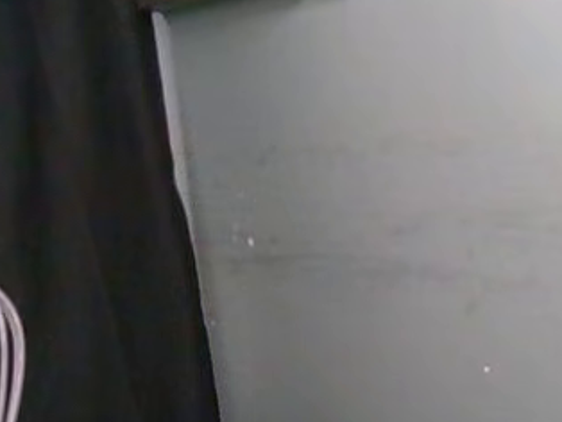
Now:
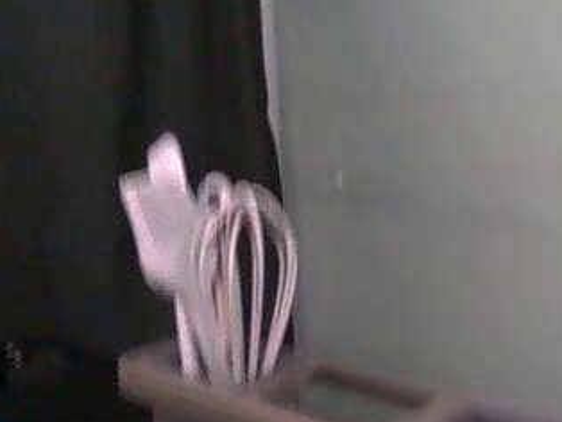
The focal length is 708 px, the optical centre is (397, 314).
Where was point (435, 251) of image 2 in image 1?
[349, 308]
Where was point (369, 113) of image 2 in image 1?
[273, 173]
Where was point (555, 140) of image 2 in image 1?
[453, 187]
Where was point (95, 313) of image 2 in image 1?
hidden
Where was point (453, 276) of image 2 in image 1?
[369, 333]
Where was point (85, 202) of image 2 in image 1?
out of view
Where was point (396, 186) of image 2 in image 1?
[305, 245]
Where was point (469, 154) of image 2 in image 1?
[372, 207]
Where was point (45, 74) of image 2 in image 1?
out of view
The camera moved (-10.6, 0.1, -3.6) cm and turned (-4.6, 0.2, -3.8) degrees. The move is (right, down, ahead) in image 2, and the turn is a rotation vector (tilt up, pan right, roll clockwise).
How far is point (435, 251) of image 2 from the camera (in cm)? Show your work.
Match in image 1: (349, 308)
Lens distortion: small
Without the rotation = (349, 308) rotated by (4.6, -0.2, 3.8) degrees = (349, 248)
Disparity in x = 349 - 435 = -86 px
Pixels from centre = 349 - 397 = -48 px
Depth = (focal length * move right - pixels from centre * move ahead) / disparity = (708 * (-10.6) - (-48) * (-3.6)) / (-86) = (-7504.8 - 172.8) / (-86) = -7677.6 / (-86) = 89.3 cm
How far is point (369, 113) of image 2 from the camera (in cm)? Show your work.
Match in image 1: (273, 173)
Lens distortion: small
Without the rotation = (273, 173) rotated by (4.6, -0.2, 3.8) degrees = (280, 105)
Disparity in x = 280 - 369 = -89 px
Pixels from centre = 280 - 397 = -117 px
Depth = (focal length * move right - pixels from centre * move ahead) / disparity = (708 * (-10.6) - (-117) * (-3.6)) / (-89) = (-7504.8 - 421.2) / (-89) = -7926 / (-89) = 89.1 cm
